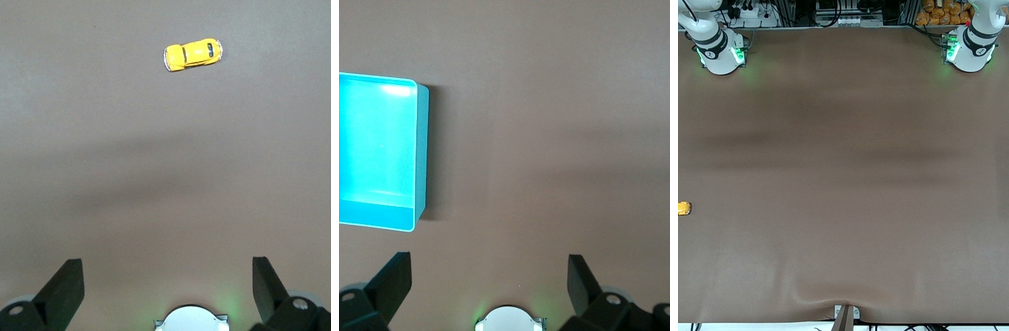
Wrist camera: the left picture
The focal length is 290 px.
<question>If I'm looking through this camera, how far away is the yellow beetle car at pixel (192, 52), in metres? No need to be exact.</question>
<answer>Around 0.52 metres.</answer>
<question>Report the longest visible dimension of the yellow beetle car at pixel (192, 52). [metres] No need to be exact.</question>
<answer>Around 0.11 metres.</answer>
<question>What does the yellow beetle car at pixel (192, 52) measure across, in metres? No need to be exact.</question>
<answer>Around 0.04 metres.</answer>
